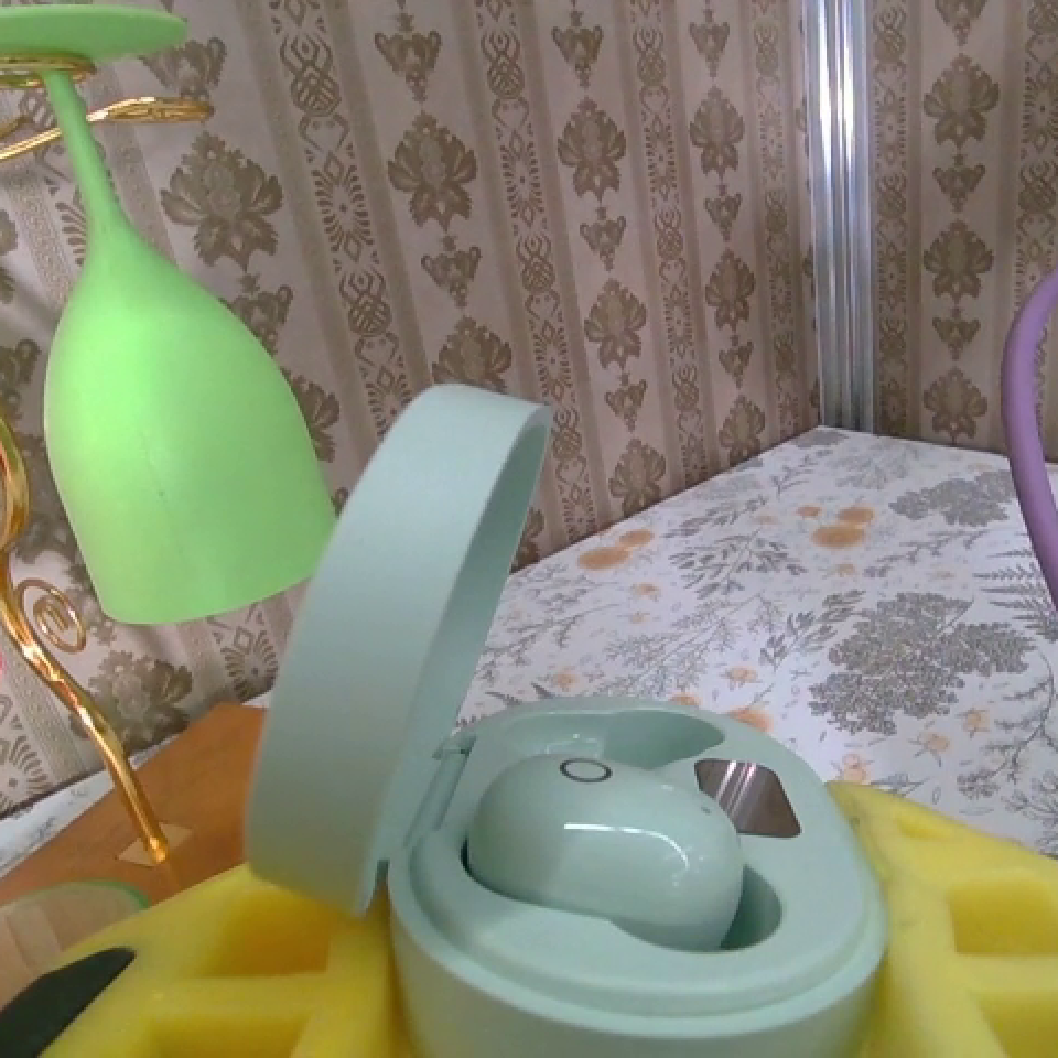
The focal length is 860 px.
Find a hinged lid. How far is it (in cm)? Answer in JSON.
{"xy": [391, 627], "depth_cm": 5.6}
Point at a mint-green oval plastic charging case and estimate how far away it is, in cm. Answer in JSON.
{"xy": [366, 781], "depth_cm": 5.6}
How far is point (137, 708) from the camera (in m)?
0.522
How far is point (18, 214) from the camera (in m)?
0.435
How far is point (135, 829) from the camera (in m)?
0.419
